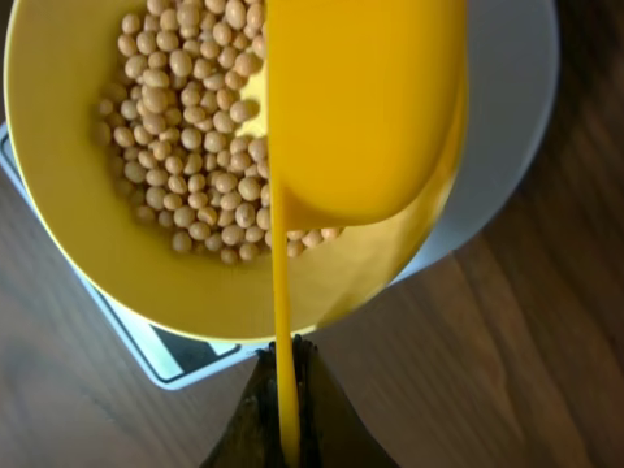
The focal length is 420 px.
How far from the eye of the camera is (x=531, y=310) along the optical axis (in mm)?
185

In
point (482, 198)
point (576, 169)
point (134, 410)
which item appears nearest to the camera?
point (482, 198)

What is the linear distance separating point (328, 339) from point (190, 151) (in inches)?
4.23

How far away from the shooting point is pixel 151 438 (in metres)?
0.234

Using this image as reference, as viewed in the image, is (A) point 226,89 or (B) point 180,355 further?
(B) point 180,355

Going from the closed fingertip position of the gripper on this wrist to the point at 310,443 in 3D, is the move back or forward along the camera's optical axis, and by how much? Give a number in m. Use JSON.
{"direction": "back", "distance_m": 0.035}

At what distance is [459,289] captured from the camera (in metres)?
0.187

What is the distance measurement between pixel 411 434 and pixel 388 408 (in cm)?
1.7

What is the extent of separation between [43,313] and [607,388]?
0.280m

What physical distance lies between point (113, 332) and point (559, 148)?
0.742 ft

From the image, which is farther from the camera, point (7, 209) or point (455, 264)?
point (7, 209)

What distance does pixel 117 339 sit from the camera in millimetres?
222

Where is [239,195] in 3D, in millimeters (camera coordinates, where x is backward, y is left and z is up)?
(-154, 27, 14)

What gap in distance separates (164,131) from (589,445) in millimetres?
223

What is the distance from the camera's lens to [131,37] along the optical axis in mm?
149

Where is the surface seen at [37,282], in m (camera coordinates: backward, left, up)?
(-0.222, 0.153, -0.027)

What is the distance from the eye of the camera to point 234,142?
0.500ft

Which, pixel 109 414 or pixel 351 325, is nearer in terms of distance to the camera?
pixel 351 325

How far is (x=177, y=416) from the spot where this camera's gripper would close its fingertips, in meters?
0.163

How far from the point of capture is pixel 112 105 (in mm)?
152

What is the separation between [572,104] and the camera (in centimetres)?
16.4

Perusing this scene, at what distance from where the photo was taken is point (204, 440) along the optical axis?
22.8 cm

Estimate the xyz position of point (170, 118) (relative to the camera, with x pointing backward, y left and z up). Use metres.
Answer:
(-0.153, 0.053, 0.043)

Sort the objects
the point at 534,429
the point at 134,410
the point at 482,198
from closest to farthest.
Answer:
1. the point at 482,198
2. the point at 534,429
3. the point at 134,410

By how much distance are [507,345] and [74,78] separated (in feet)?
0.661

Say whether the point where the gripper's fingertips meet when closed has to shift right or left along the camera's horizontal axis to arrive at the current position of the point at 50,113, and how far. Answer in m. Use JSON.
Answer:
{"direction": "left", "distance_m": 0.078}

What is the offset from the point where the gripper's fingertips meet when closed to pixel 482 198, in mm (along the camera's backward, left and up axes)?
(-46, -63, 46)
